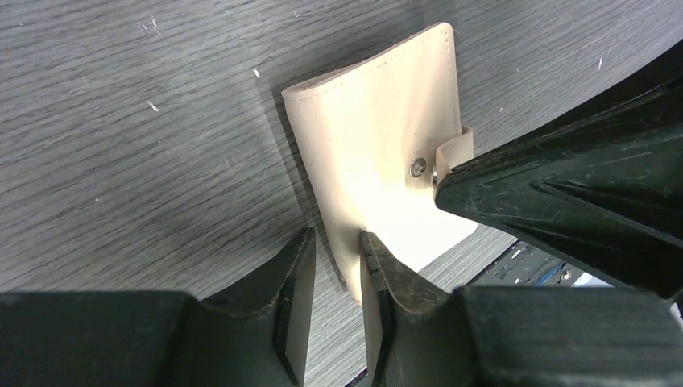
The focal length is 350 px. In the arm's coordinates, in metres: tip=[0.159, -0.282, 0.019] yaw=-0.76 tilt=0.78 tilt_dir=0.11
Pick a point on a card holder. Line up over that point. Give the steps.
Card holder: pixel (378, 152)
Going straight down, the gripper lands at: (334, 237)
Offset right in the picture ≈ 0.011 m
Offset up in the picture ≈ 0.038 m
Picture right, in the arm's axes = (cos(yaw), sin(yaw)) = (cos(-0.76), sin(-0.76)) = (0.725, -0.689)
Picture up, in the arm's axes = (-sin(yaw), cos(yaw)) = (0.689, 0.725)
Move = offset right · picture right + offset up · picture up = 0.011 · (0.725, -0.689) + 0.038 · (0.689, 0.725) = (0.034, 0.020) m
New position = tip + move = (0.159, -0.282) + (0.034, 0.020) = (0.193, -0.262) m
Length of the move = √(0.034² + 0.020²) = 0.039 m
Lined up before the move (within 0.02 m)? 0.039 ≥ 0.02, so no
